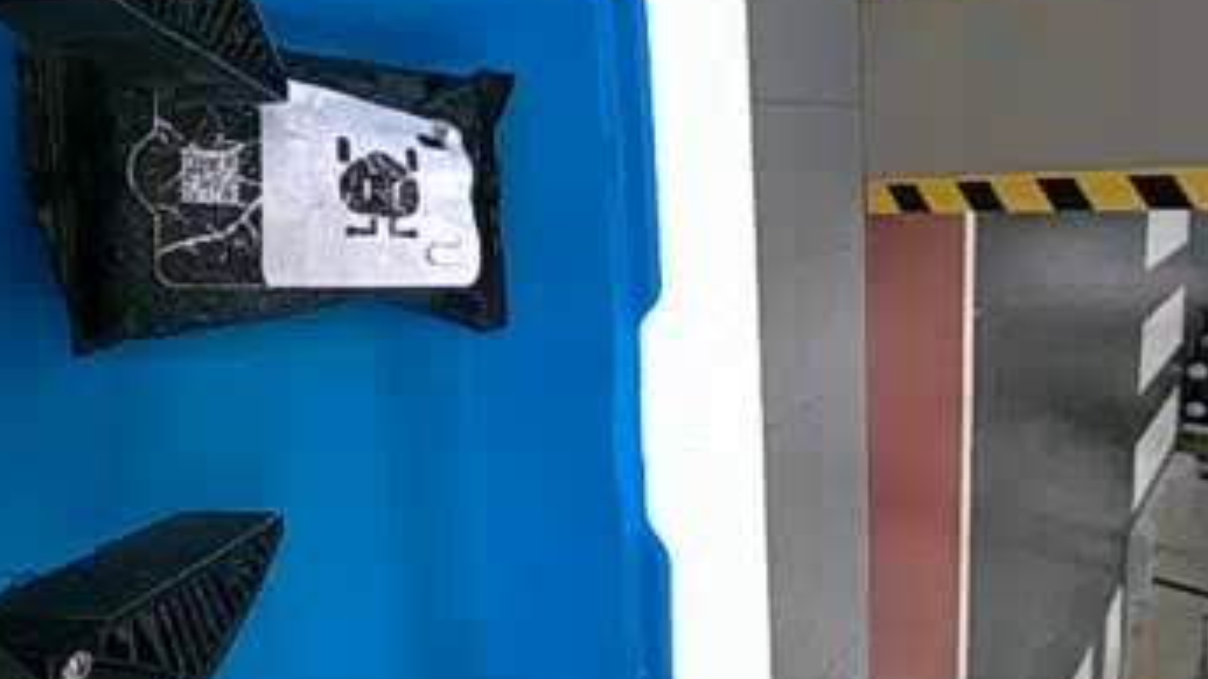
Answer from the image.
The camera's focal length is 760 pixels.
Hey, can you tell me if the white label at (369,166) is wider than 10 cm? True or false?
False.
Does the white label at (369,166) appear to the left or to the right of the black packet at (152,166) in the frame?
Right.
